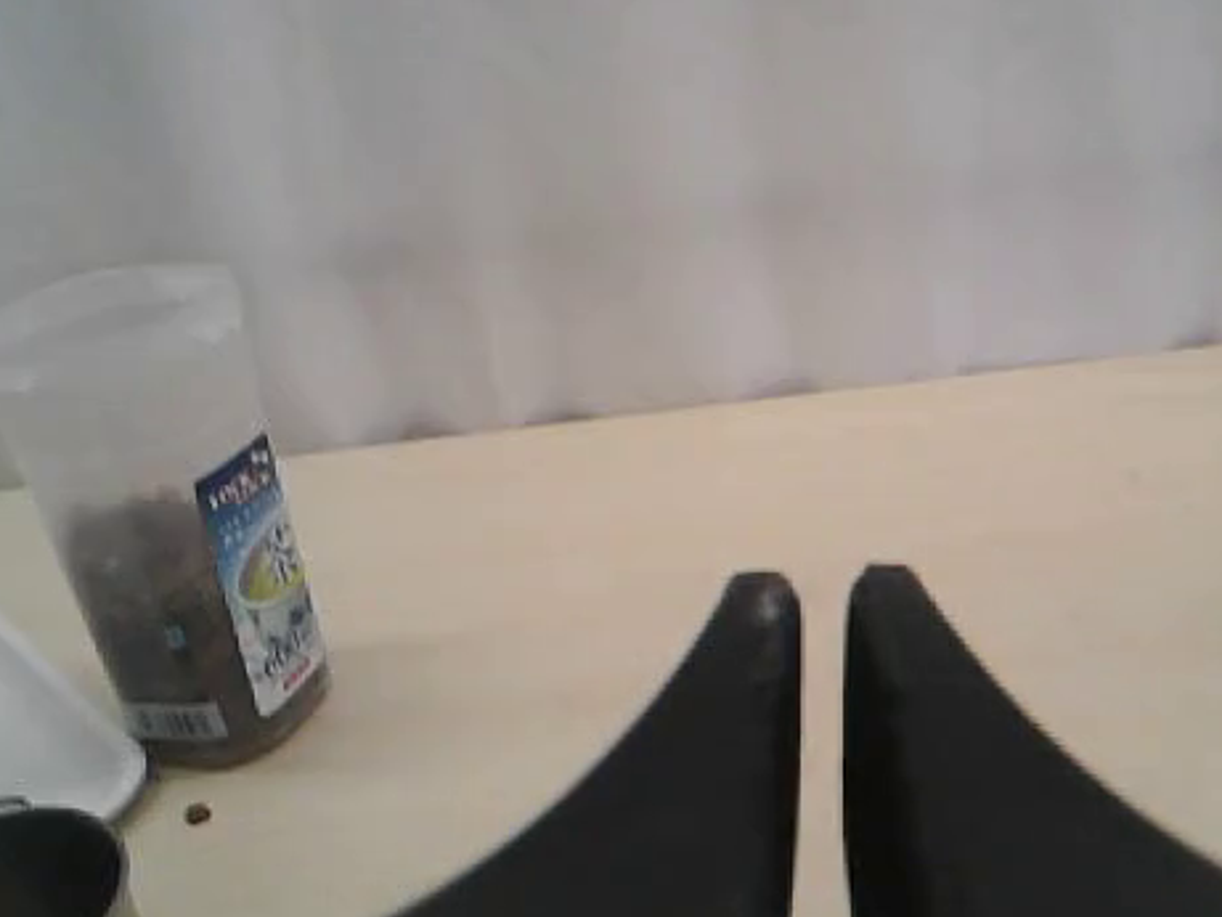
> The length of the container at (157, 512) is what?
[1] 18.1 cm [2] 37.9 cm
1
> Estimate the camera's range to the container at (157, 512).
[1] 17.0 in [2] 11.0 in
1
